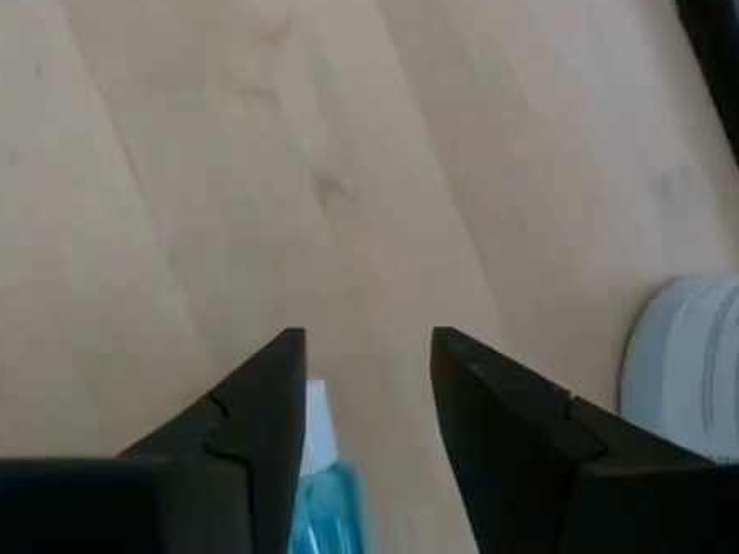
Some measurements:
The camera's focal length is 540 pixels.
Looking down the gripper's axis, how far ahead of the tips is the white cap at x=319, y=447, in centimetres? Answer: about 1.7 centimetres
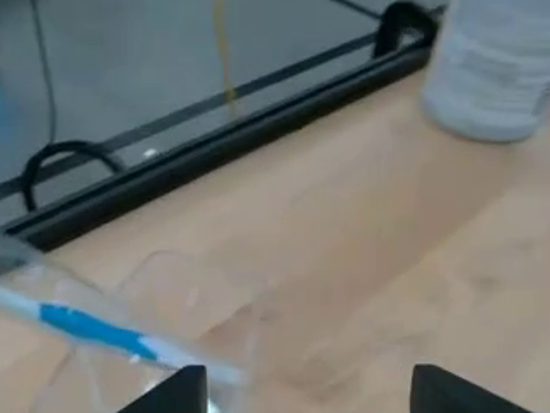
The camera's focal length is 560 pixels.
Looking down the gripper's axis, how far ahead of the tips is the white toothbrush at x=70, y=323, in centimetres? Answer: about 9.2 centimetres
